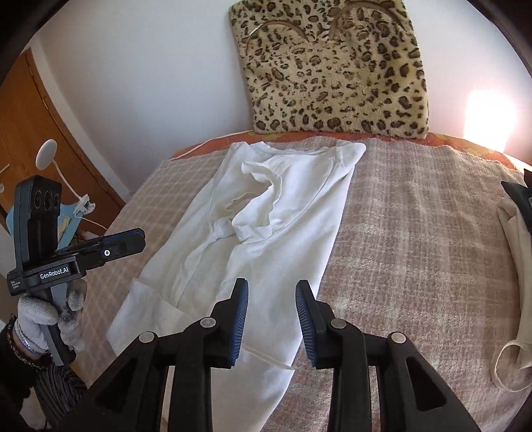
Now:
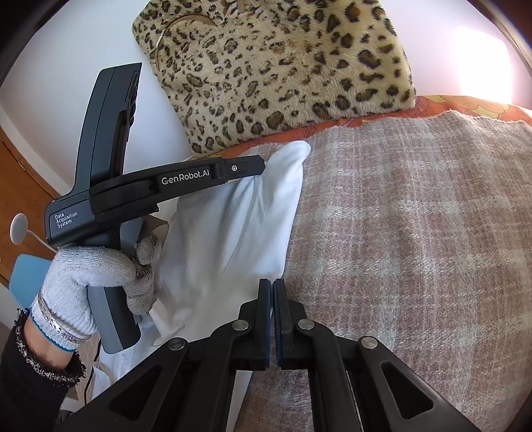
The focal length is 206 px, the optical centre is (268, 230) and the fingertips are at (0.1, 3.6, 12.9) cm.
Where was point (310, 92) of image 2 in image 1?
[362, 112]
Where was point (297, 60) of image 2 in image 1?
[359, 88]
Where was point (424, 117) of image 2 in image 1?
[429, 146]
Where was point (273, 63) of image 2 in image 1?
[342, 84]
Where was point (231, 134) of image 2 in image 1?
[297, 122]
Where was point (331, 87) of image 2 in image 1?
[376, 113]
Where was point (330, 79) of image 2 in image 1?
[377, 108]
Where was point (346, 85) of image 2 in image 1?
[387, 115]
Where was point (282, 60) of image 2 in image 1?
[349, 85]
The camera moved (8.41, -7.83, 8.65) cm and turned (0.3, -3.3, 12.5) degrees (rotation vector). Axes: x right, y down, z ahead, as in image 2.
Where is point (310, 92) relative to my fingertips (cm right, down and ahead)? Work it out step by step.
Same point in image 1: (362, 112)
Lens distortion: too large to triangulate
Estimated depth ~ 19.6 cm
Right of the camera ~ 4.9 cm
Down from the camera ~ -16.1 cm
Offset = (right, down, depth) - fingertips = (4.9, -16.1, 19.6) - (0.1, 3.6, 12.9) = (4.8, -19.7, 6.7) cm
Would the fingertips close on that exact spot? no
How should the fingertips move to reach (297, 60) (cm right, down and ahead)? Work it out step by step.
Same point in image 1: (359, 88)
Lens distortion: too large to triangulate
Estimated depth ~ 17.9 cm
Right of the camera ~ 3.4 cm
Down from the camera ~ -20.1 cm
Offset = (right, down, depth) - fingertips = (3.4, -20.1, 17.9) - (0.1, 3.6, 12.9) = (3.3, -23.7, 5.0) cm
Would the fingertips close on that exact spot? no
